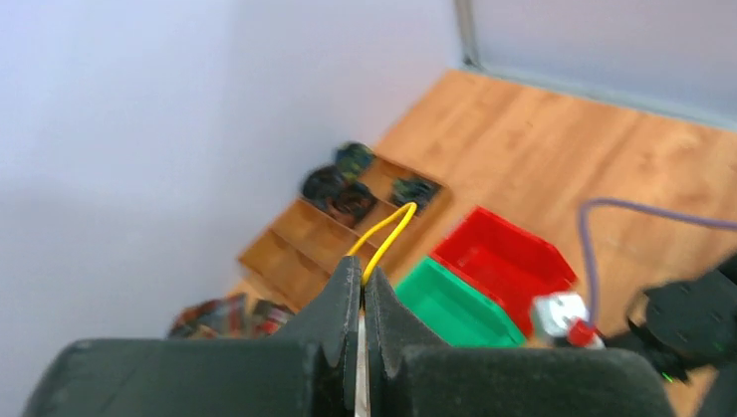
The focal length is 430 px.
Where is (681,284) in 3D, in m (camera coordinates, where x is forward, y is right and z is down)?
(0.341, 0.251, 0.061)

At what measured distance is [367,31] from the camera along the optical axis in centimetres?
85.0

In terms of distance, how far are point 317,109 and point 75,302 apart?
52.1 centimetres

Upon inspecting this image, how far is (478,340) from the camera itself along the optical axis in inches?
25.05

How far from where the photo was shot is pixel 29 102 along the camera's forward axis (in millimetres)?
516

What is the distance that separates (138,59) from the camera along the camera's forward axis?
1.914ft

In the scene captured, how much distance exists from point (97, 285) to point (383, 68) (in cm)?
67.2

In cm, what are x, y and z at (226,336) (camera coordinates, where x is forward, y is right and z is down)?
(77.0, -25.7, 23.3)

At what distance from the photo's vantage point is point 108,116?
584 millimetres

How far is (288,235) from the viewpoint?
2.808ft

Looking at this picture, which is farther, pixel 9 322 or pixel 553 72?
pixel 553 72

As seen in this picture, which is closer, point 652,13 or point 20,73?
point 20,73

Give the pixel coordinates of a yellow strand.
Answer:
[393, 238]

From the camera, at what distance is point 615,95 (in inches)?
35.85

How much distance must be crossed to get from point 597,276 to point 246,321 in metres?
0.590

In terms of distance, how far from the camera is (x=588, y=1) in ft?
2.670

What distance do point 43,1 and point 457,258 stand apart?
65.2cm

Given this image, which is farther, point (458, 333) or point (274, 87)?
point (274, 87)
